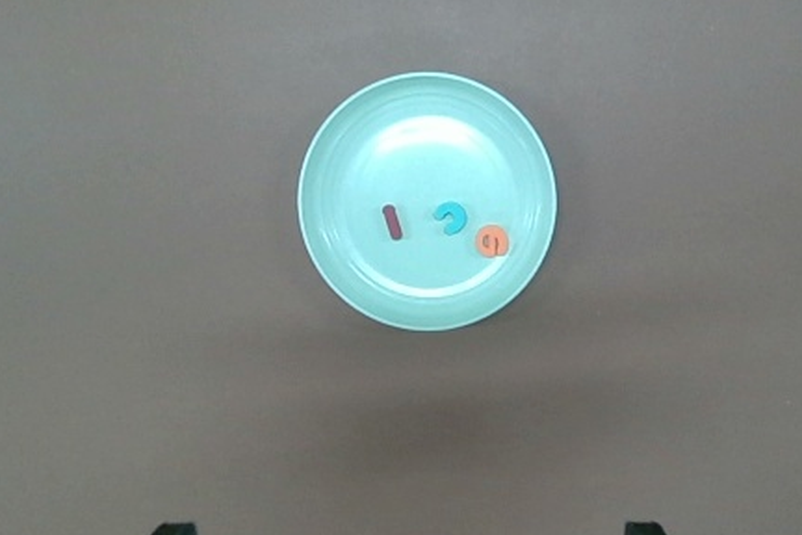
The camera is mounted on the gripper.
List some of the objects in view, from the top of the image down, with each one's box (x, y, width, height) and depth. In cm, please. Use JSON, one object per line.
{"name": "mint green plate", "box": [297, 72, 260, 259], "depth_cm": 56.7}
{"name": "orange letter", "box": [475, 225, 34, 33], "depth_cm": 56.9}

